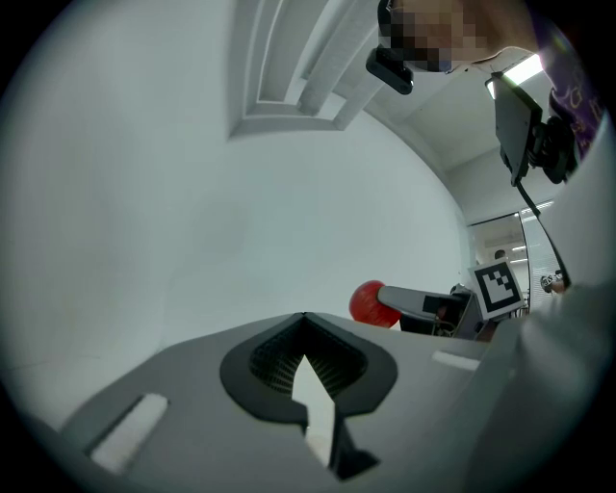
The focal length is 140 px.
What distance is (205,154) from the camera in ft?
1.441

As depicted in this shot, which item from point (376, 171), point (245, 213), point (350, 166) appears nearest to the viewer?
point (245, 213)

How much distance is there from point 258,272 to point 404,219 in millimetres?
906

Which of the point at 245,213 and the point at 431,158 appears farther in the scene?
the point at 431,158

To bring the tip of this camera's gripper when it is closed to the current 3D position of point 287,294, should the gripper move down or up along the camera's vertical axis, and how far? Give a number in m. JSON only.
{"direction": "down", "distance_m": 0.115}

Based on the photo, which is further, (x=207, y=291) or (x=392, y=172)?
(x=392, y=172)

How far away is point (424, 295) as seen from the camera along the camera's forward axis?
14.9cm

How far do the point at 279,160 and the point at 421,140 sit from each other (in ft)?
9.271

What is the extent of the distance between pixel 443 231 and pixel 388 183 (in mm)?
878

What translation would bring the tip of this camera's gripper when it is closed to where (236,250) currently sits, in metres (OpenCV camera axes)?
(-0.240, -0.036, 0.335)

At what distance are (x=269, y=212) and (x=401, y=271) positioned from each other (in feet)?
2.479

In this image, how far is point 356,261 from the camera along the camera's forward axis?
0.615 meters

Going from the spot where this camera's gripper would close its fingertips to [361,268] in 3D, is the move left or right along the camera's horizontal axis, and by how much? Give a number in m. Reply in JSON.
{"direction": "right", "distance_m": 0.231}

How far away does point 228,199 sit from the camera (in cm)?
46.0

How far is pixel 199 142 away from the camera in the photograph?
41.9cm

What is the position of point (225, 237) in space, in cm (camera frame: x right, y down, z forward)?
(-26.8, -2.6, 43.9)

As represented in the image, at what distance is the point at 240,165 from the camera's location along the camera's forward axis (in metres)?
0.494

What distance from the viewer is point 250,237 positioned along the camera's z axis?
18.48 inches

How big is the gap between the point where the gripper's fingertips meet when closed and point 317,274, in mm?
430

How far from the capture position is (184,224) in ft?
1.281

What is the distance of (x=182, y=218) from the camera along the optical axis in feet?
1.276

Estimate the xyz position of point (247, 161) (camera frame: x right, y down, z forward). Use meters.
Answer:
(-0.238, -0.336, 0.507)

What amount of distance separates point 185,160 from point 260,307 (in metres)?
0.614

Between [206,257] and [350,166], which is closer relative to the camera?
[206,257]

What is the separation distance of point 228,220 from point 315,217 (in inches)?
12.69

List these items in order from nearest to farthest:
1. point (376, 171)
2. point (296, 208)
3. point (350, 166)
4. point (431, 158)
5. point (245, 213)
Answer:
point (245, 213)
point (296, 208)
point (350, 166)
point (376, 171)
point (431, 158)

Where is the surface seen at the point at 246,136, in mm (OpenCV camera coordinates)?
(-267, -481, 523)
